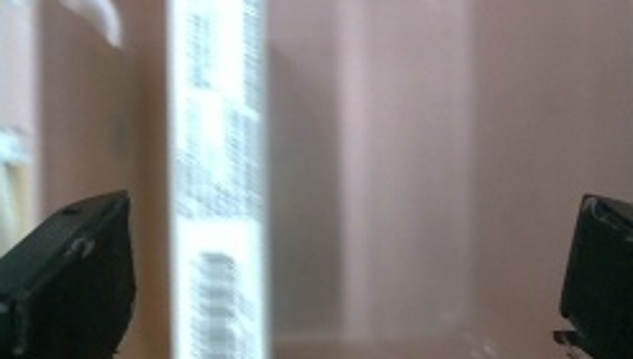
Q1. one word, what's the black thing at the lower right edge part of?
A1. gripper

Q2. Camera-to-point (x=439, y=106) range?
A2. 0.269 m.

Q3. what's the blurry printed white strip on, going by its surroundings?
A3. a pinkish-brown surface

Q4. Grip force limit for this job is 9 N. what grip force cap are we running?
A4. 9 N

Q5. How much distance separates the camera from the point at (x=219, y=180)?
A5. 0.154 m.

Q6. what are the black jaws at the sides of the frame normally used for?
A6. gripping objects

